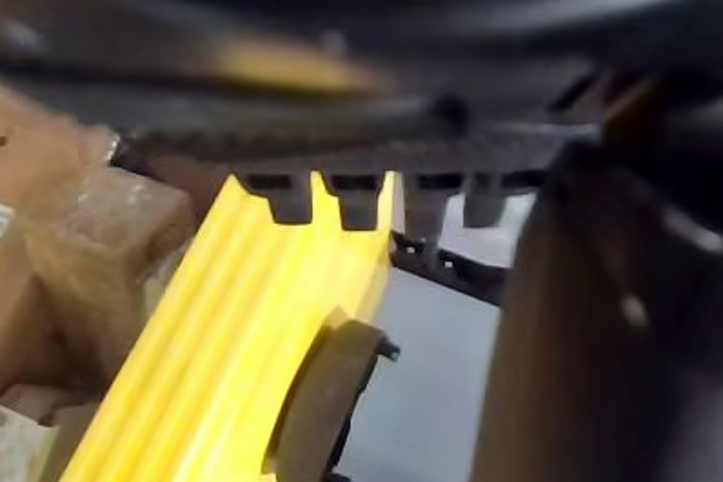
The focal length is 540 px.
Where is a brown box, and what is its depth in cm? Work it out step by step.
Pixel: (104, 233)
Edge pixels: (24, 225), (145, 290)
Apparent span = √((145 − 24)² + (290 − 225)²) = 137 px
Physical span ≈ 9.8 cm
Distance from the camera = focal length × physical span / apparent span = 540 × 9.8 / 137 = 38.6 cm
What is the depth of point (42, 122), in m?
0.466
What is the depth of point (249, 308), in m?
0.236
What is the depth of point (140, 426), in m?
0.221
